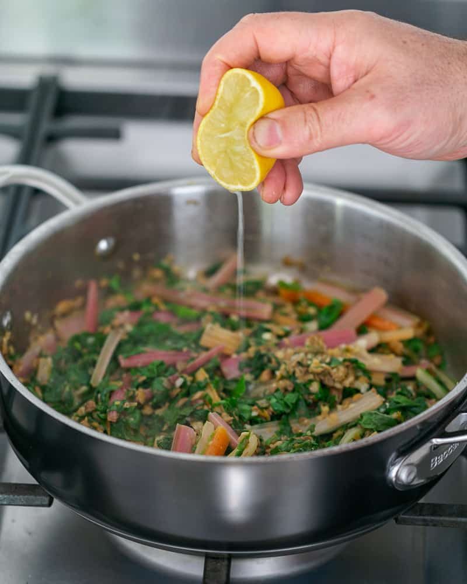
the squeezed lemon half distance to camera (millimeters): 657
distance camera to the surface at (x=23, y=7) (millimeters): 920
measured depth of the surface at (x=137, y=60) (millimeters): 948
